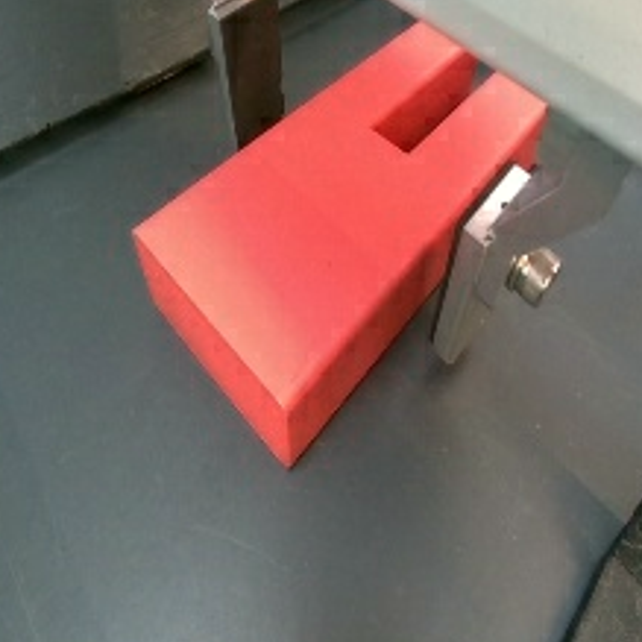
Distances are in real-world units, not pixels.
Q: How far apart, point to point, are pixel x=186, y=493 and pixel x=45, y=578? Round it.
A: 0.03 meters
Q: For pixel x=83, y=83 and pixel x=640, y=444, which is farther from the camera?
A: pixel x=83, y=83
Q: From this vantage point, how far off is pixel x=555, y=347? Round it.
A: 0.14 meters
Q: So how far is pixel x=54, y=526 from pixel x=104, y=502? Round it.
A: 0.01 meters
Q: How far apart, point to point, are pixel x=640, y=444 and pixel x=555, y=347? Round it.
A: 0.03 meters
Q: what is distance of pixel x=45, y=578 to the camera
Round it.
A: 0.11 meters
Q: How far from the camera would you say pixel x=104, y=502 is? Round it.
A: 0.11 meters
